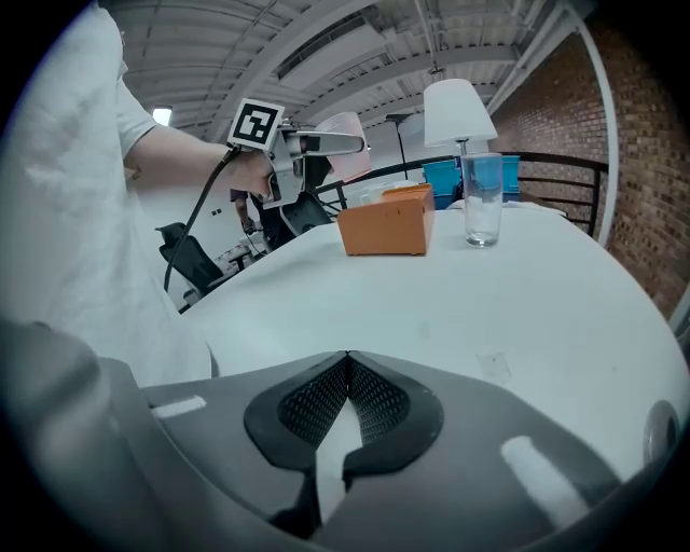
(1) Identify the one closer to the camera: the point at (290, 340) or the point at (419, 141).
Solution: The point at (290, 340)
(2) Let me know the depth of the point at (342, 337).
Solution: Approx. 14.6 centimetres
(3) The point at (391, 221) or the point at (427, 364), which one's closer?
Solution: The point at (427, 364)
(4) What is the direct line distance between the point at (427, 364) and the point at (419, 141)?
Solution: Approx. 537.3 centimetres
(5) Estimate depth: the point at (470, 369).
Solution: Approx. 8.6 centimetres
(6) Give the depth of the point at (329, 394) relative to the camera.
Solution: Approx. 7.6 centimetres
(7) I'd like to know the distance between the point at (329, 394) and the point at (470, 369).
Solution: Approx. 9.4 centimetres
